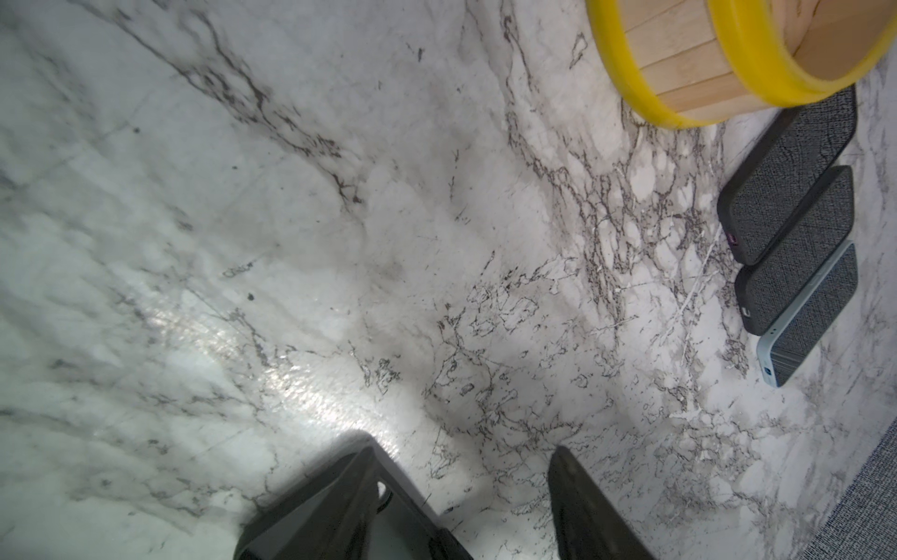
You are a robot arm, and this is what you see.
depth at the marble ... 5.4 in
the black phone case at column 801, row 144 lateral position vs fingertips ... right by 10.4 in
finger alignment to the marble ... left by 1.9 in, up by 2.0 in
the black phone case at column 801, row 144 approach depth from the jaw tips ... 7.7 in
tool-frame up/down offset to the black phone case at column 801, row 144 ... up by 2.8 in
